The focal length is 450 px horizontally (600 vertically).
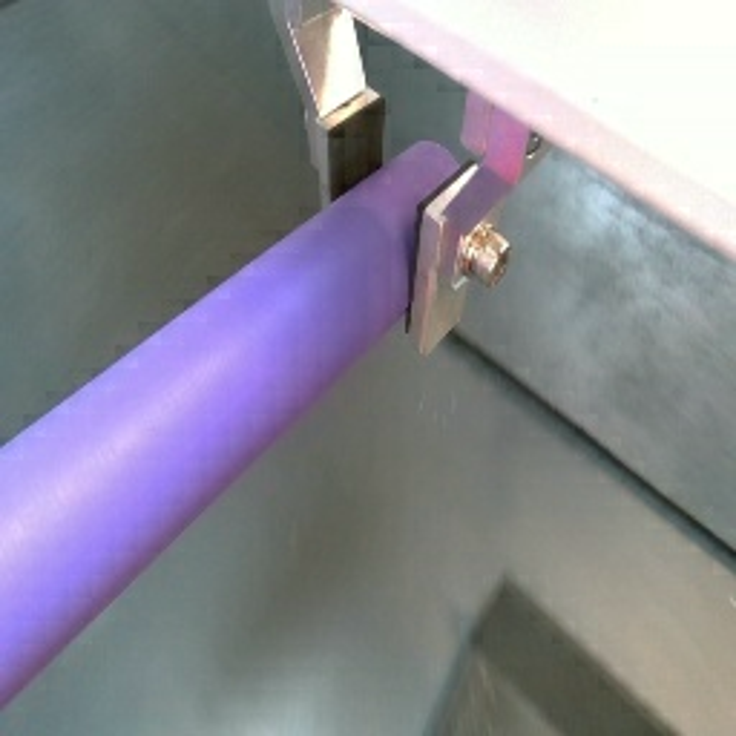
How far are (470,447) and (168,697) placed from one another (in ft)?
0.741

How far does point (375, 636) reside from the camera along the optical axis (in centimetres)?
27.1

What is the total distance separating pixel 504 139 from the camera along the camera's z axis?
0.110m

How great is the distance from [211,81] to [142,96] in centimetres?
4.8

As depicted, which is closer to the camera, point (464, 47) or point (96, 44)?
point (464, 47)

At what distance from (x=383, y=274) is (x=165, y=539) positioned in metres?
0.080

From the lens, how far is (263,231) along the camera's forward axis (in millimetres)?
339

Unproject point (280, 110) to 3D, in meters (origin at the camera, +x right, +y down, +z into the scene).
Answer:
(-0.060, -0.150, 0.343)

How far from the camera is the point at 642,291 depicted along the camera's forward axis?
12.33 inches

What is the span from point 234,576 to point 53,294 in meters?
0.164

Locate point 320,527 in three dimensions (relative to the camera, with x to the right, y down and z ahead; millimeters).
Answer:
(-26, 77, 298)

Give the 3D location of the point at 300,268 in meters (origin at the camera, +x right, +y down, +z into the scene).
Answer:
(-0.016, -0.021, 0.125)

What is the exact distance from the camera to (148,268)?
289 mm

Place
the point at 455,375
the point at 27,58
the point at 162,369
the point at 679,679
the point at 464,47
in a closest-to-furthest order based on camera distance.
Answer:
the point at 464,47 < the point at 162,369 < the point at 27,58 < the point at 679,679 < the point at 455,375

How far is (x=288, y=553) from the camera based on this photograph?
0.947ft

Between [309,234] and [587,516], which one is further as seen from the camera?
[587,516]

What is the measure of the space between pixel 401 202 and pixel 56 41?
23.8cm

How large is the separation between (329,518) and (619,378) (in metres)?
0.220

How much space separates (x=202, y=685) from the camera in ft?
0.833

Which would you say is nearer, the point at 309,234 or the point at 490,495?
the point at 309,234

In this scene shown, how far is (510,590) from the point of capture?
253mm

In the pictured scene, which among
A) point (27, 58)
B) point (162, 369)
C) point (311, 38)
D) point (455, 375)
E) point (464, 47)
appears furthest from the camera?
point (455, 375)

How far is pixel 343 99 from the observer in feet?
0.472
